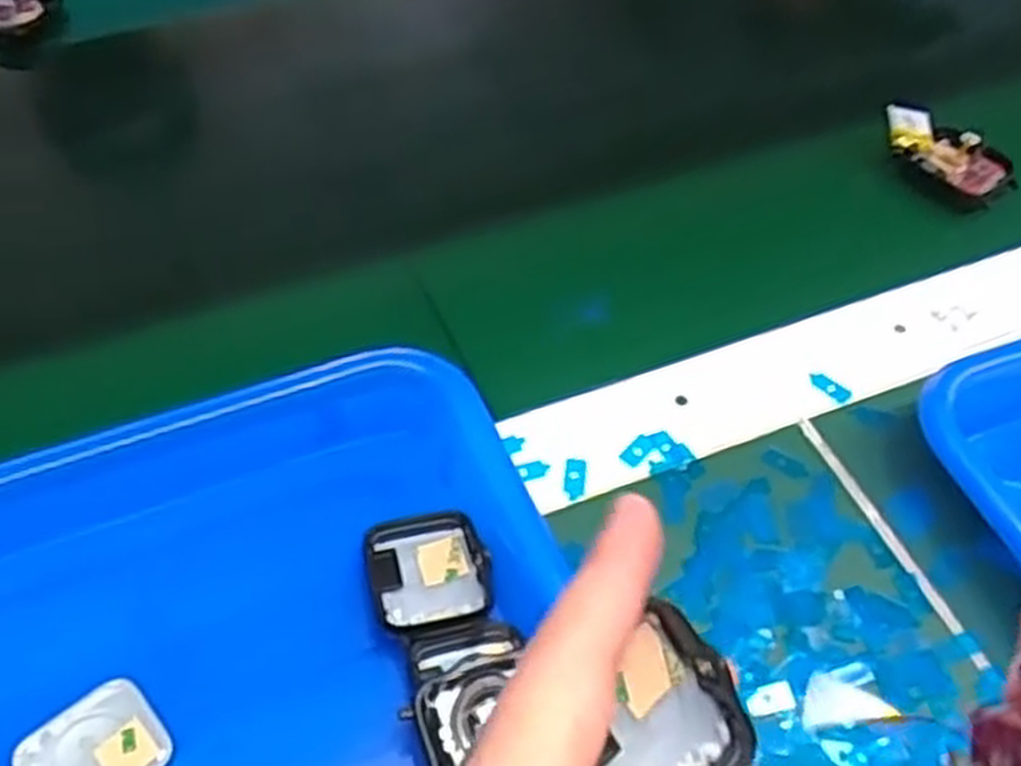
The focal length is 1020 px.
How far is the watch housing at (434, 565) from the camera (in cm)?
32.7
